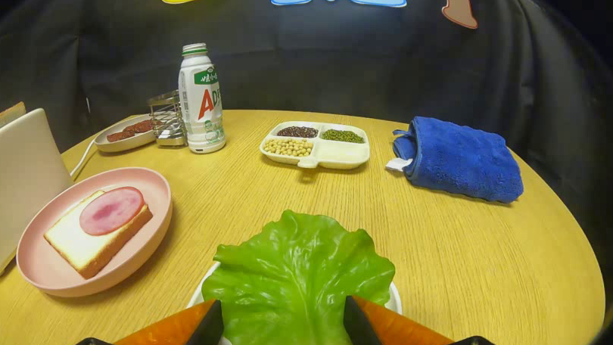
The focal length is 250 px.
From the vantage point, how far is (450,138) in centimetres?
30.8

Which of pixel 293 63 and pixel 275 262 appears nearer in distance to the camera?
pixel 275 262

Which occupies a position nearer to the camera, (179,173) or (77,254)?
(77,254)

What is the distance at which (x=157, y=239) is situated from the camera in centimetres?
18.0

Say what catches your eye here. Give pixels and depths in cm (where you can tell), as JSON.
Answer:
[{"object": "leafy greens", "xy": [290, 303], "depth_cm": 13.1}, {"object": "table", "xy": [476, 265], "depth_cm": 18.8}, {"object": "toaster", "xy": [3, 190]}, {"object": "pink plate", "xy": [128, 265], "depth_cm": 14.5}, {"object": "bread", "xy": [86, 243], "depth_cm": 15.4}]

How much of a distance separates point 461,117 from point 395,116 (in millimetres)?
215

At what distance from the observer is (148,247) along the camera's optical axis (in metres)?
0.168

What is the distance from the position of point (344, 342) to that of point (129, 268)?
174 mm

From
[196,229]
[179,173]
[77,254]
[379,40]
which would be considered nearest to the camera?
[77,254]

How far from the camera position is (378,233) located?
0.769 feet

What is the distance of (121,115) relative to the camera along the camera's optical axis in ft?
2.430

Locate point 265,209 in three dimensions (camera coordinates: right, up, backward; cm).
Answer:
(-4.5, -4.6, -26.8)

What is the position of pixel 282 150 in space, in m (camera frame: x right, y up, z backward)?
(-0.035, 0.037, -0.366)

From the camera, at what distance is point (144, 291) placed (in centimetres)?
15.1

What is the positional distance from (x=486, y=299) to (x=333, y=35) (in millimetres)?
686

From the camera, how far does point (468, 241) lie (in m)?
0.220

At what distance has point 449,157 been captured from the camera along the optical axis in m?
0.292

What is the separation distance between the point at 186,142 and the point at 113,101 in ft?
2.149
